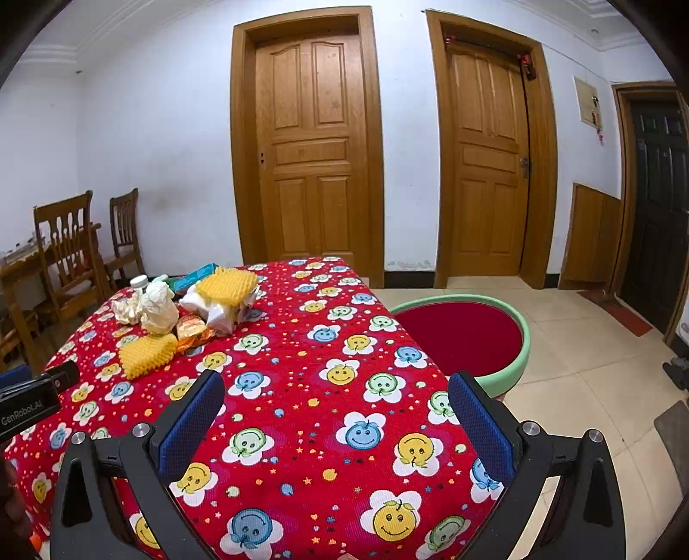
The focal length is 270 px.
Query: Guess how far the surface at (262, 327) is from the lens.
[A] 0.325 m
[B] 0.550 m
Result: A
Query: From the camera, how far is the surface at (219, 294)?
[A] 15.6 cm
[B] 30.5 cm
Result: B
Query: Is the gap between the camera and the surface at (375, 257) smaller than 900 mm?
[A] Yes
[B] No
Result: B
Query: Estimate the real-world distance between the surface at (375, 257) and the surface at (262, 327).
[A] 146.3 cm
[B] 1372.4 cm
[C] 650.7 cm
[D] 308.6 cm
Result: A
